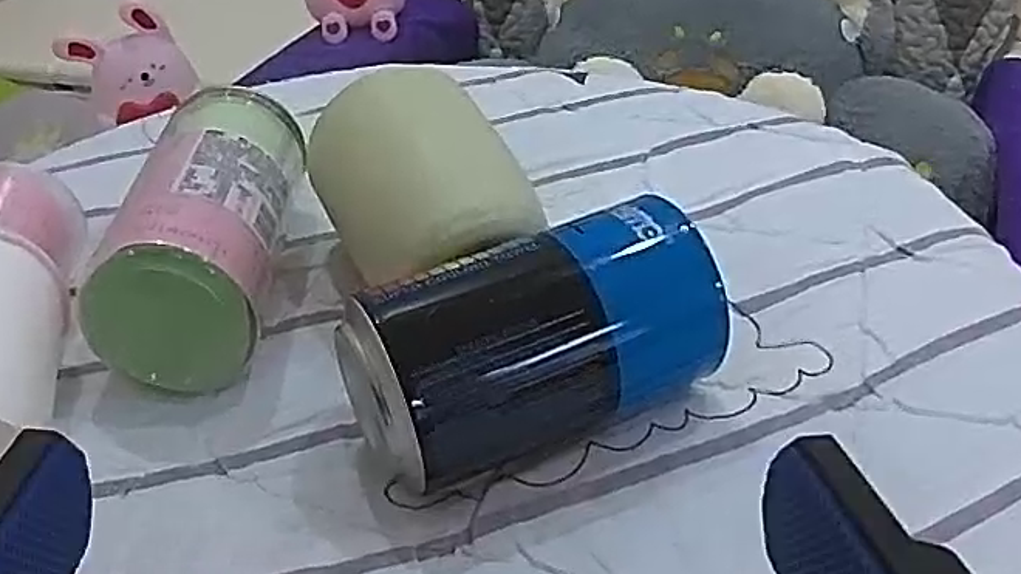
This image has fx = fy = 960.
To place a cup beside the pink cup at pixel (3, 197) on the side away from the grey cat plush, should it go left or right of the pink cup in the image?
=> Left
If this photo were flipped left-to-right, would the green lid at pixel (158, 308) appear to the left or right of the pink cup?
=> Left
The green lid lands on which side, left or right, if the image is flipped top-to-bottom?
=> Left
